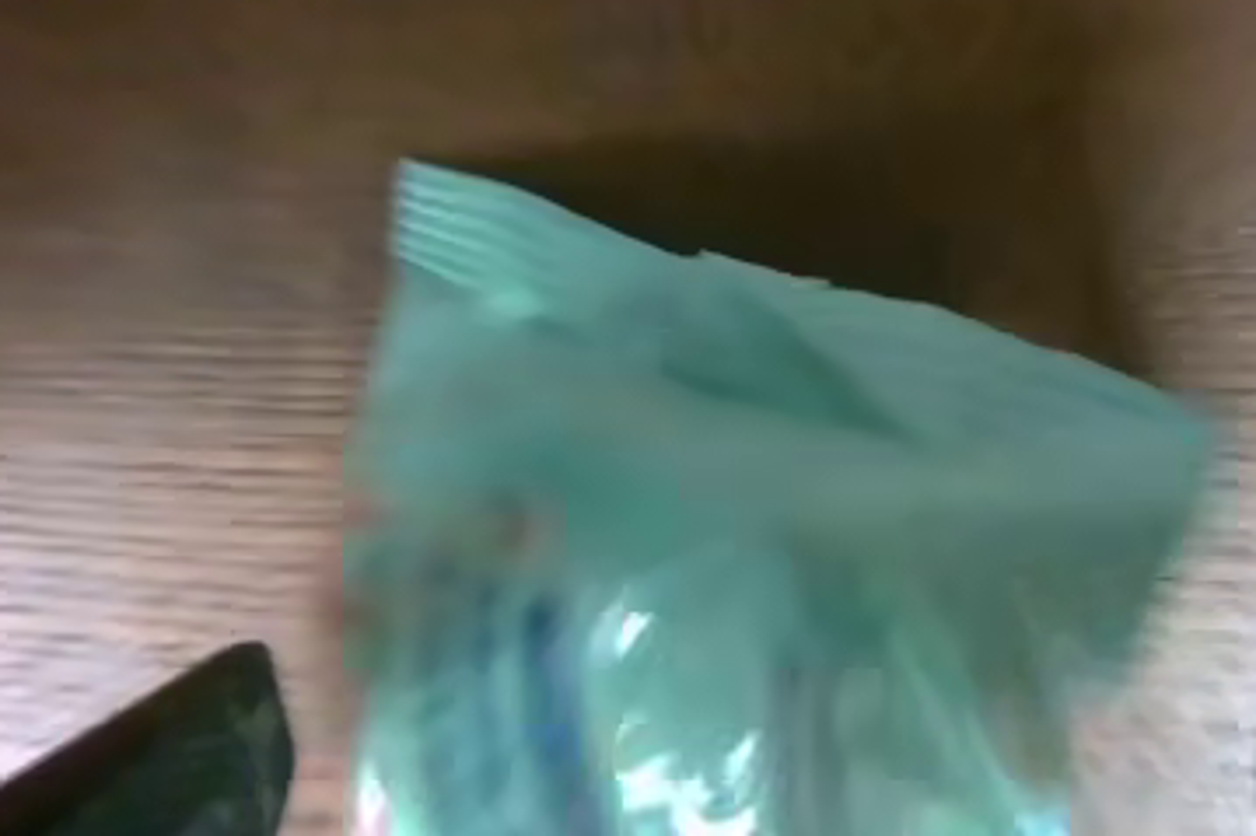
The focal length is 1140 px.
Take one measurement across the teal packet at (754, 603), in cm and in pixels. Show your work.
Real size ≈ 8.2 cm
Endpoints: (351, 533), (1119, 668)
Apparent size = √((1119 - 351)² + (668 - 533)²) = 780 px
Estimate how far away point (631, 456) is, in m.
0.105
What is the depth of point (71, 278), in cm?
12.3
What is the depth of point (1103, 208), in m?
0.104
